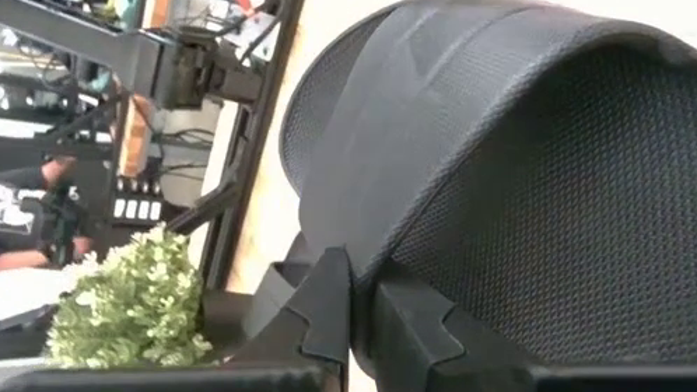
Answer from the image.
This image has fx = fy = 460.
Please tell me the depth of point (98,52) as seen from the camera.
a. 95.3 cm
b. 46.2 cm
b
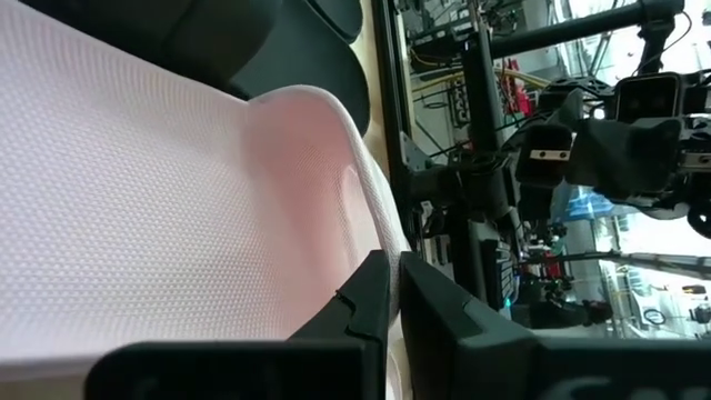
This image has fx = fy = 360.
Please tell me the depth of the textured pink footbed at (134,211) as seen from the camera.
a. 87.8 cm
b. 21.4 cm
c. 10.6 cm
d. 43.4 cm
c
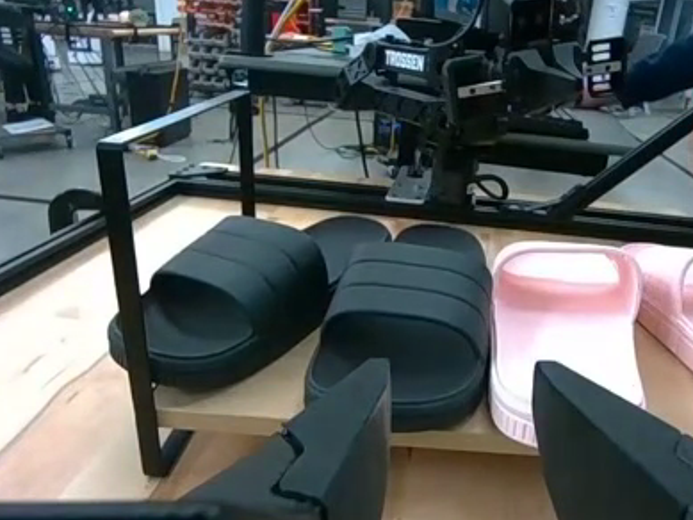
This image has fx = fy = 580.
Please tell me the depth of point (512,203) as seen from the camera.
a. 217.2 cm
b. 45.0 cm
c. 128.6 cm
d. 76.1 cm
d
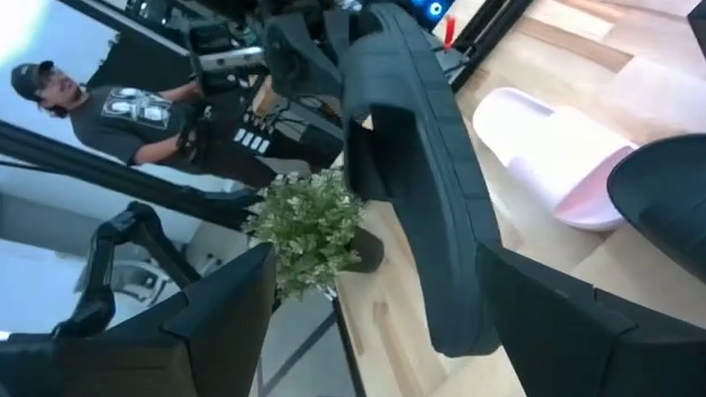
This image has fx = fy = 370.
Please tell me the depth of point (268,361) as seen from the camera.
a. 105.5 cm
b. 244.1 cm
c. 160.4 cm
b
